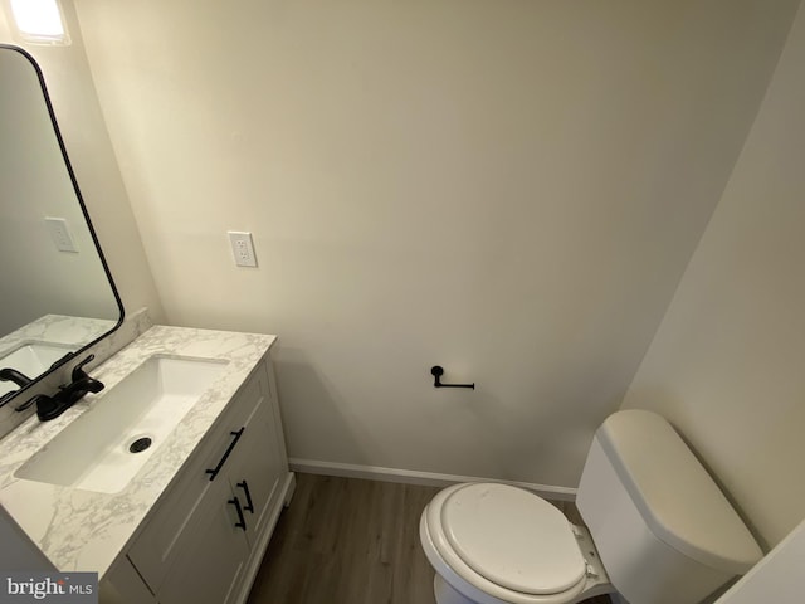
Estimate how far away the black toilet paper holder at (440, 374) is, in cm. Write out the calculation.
Endpoints: (433, 382), (475, 384)
True size ≈ 16.2 cm
Size in pixels = sqrt((475 - 433)^2 + (384 - 382)^2) = 42 px
Focal length ≈ 350 px
Depth = focal length * true size / size in pixels = 350 * 16.2 / 42 = 135.0 cm
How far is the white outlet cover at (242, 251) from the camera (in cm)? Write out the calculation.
Endpoints: (239, 231), (246, 267)
True size ≈ 12.7 cm
Size in pixels = sqrt((246 - 239)^2 + (267 - 231)^2) = 37 px
Depth = focal length * true size / size in pixels = 350 * 12.7 / 37 = 120.1 cm
